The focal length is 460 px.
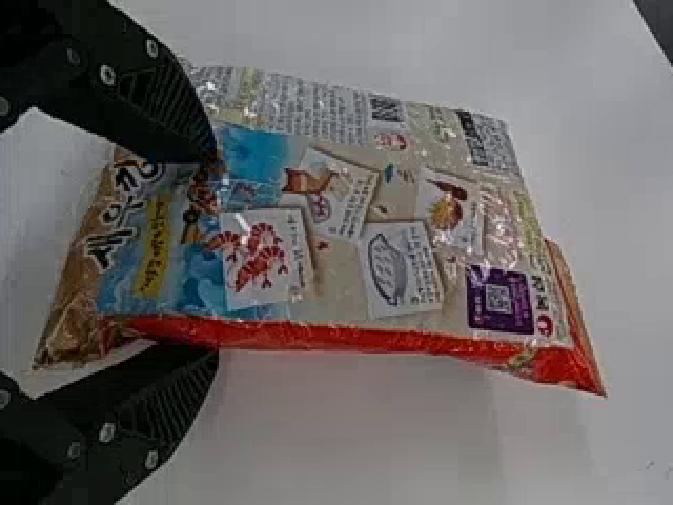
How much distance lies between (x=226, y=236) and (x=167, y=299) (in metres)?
0.03

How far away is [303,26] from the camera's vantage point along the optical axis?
309 mm

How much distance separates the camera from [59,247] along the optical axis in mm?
200

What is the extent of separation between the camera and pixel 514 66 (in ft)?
1.18

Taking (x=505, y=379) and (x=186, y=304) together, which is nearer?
(x=186, y=304)

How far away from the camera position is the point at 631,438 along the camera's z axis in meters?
0.23

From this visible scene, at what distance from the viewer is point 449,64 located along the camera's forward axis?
336 mm

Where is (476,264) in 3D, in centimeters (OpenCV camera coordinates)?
(5.8, 0.5, 18.4)

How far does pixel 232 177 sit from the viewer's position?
17.9 centimetres

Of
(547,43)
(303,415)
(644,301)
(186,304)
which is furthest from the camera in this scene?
(547,43)

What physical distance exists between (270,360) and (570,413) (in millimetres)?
157

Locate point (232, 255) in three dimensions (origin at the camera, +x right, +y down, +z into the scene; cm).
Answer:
(-3.6, 0.1, 16.3)

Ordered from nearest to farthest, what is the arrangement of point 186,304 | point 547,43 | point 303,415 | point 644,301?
point 186,304 → point 303,415 → point 644,301 → point 547,43

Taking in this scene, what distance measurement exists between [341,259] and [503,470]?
12.7cm

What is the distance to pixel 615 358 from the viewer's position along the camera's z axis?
25.1cm

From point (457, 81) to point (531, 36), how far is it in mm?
120

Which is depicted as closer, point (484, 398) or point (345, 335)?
point (345, 335)

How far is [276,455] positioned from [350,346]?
58 millimetres

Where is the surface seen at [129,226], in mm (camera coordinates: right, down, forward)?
(-74, -10, 171)

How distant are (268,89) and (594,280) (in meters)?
0.22

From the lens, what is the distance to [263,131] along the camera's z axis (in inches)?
7.72

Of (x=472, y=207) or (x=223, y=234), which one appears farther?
(x=472, y=207)

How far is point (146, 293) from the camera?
0.510ft
